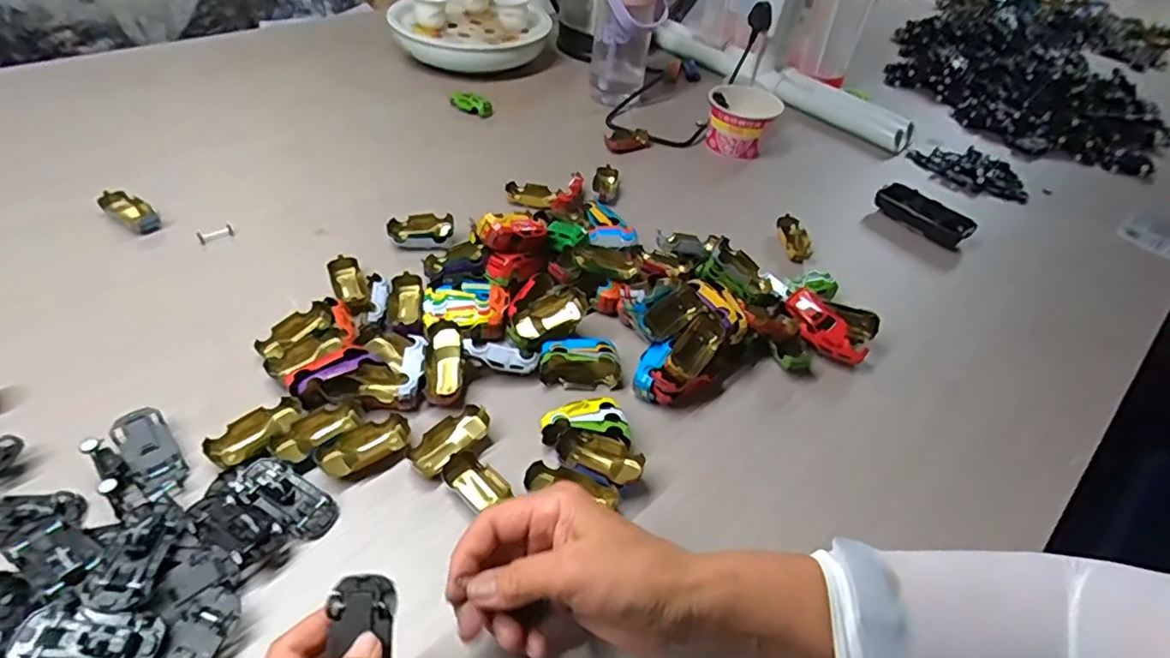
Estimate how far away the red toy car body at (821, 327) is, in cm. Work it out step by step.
Edge pixels: (788, 297), (861, 362)
True span ≈ 8.9 cm
Apparent span = √((861 − 788)² + (362 − 297)²) = 98 px
Focal length ≈ 600 px
Distance = focal length × true span / apparent span = 600 × 8.9 / 98 = 54.5 cm
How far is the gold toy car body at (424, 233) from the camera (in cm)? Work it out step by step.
Edge pixels: (387, 234), (454, 228)
True span ≈ 6.9 cm
Apparent span = √((454 − 387)² + (234 − 228)²) = 67 px
Distance = focal length × true span / apparent span = 600 × 6.9 / 67 = 61.8 cm
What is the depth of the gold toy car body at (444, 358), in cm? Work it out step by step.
Edge pixels: (445, 320), (443, 406)
True span ≈ 7.0 cm
Apparent span = √((445 − 443)² + (406 − 320)²) = 86 px
Distance = focal length × true span / apparent span = 600 × 7.0 / 86 = 48.8 cm
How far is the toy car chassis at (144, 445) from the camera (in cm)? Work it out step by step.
Edge pixels: (128, 413), (172, 495)
True span ≈ 6.4 cm
Apparent span = √((172 − 128)² + (495 − 413)²) = 93 px
Distance = focal length × true span / apparent span = 600 × 6.4 / 93 = 41.3 cm
